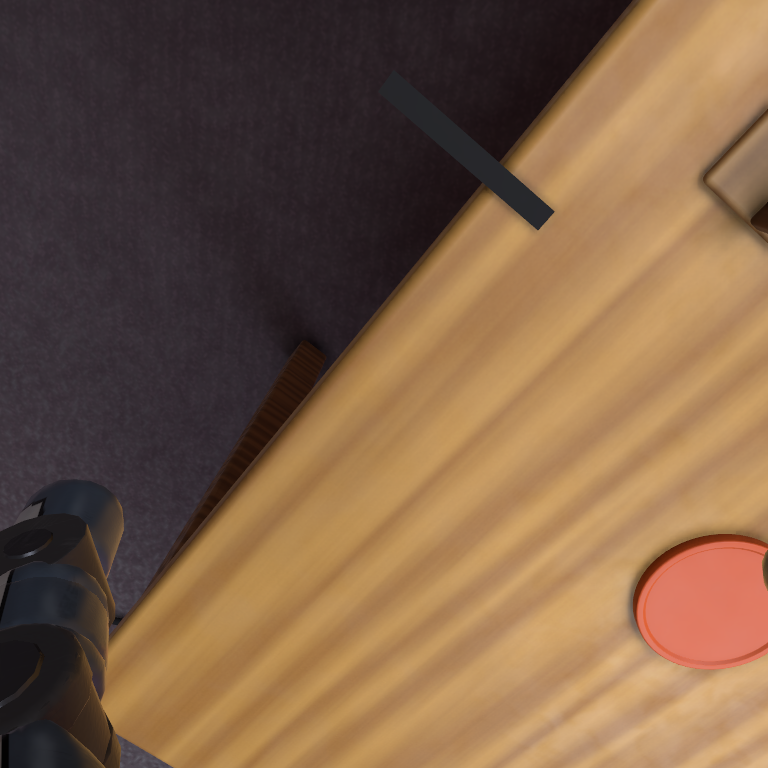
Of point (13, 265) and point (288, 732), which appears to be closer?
point (288, 732)

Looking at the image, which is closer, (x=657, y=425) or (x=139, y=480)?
(x=657, y=425)

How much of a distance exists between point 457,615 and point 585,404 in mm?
192

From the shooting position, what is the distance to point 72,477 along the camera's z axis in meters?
1.36

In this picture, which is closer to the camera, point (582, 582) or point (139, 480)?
point (582, 582)

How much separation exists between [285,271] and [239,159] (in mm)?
200

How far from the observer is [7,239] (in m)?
1.18

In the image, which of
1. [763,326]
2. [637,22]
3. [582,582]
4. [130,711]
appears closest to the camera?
[637,22]

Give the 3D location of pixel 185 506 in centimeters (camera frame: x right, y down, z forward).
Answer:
(-41.3, 25.5, 136.2)

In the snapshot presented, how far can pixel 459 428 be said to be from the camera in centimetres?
43.8

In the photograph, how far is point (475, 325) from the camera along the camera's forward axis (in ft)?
1.35

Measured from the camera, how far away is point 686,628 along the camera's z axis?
1.563 ft

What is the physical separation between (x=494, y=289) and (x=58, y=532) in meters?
0.32

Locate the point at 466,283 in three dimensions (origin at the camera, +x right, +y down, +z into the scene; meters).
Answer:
(0.051, -0.062, 0.401)

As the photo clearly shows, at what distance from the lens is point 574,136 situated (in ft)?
1.20

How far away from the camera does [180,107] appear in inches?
42.26

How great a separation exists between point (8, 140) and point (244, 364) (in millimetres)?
546

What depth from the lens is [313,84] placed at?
1.05 meters

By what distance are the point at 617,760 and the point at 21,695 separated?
583 mm

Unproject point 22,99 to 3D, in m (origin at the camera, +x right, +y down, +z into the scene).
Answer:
(-0.600, -0.472, 1.086)

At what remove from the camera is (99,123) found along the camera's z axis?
109.2 cm

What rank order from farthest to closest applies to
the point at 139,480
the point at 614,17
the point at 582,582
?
1. the point at 139,480
2. the point at 614,17
3. the point at 582,582

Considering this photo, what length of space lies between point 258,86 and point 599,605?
93.2cm
